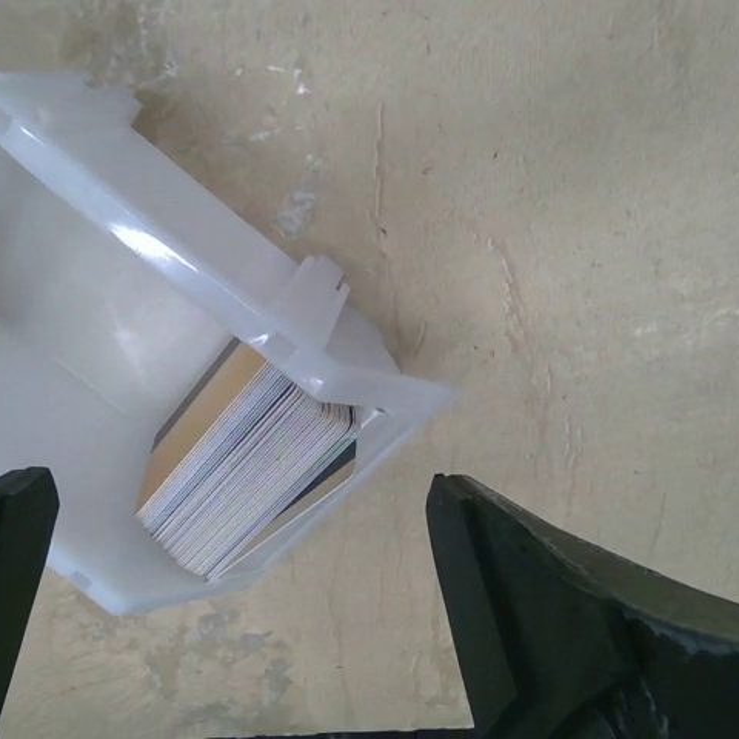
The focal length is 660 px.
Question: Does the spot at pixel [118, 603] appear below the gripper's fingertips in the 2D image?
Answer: Yes.

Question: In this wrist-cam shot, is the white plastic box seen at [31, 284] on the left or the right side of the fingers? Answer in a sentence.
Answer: To bring the tool in line with the white plastic box, nudge it left.

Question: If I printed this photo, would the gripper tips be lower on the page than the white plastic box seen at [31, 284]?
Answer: Yes.

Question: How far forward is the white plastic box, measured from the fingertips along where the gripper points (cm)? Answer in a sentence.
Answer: Projected onto the approach axis, the distance from the fingertips to the white plastic box comes to 13 centimetres.

